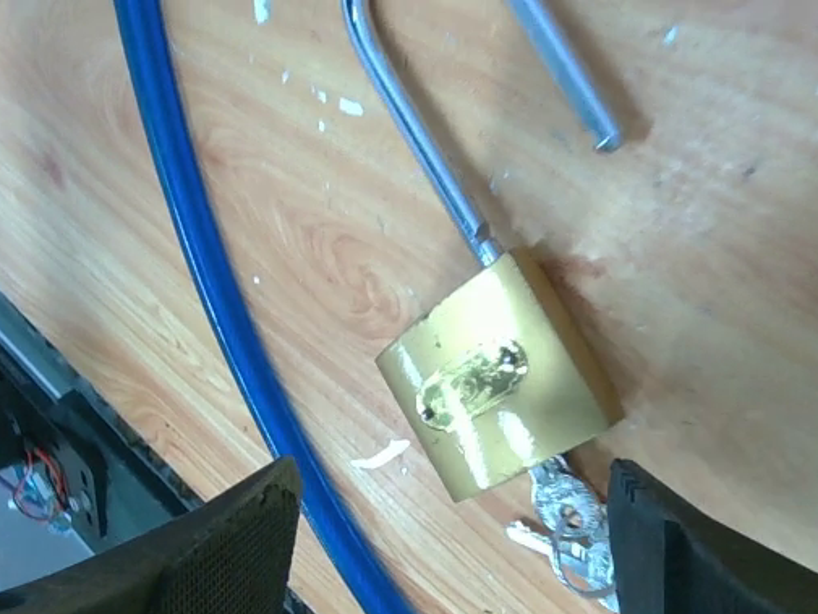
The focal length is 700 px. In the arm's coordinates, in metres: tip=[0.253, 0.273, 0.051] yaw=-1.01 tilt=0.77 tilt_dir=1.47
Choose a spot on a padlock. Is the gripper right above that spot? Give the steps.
Padlock: pixel (493, 373)
Where the gripper would land: (519, 435)
Gap right in the image ≈ -0.008 m
Gap up in the image ≈ 0.013 m
Image right, in the arm's axes = (cos(yaw), sin(yaw)) = (cos(-1.01), sin(-1.01)) = (0.532, -0.847)
Image up, in the arm's axes = (-sin(yaw), cos(yaw)) = (0.847, 0.532)
Move = gap right × image right + gap up × image up = -0.008 × (0.532, -0.847) + 0.013 × (0.847, 0.532) = (0.007, 0.014) m
Target = tip + move = (0.253, 0.273) + (0.007, 0.014) = (0.260, 0.287) m
Length of the move = √(0.007² + 0.014²) = 0.016 m
Lined up (within 0.02 m)? 0.016 < 0.02, so yes
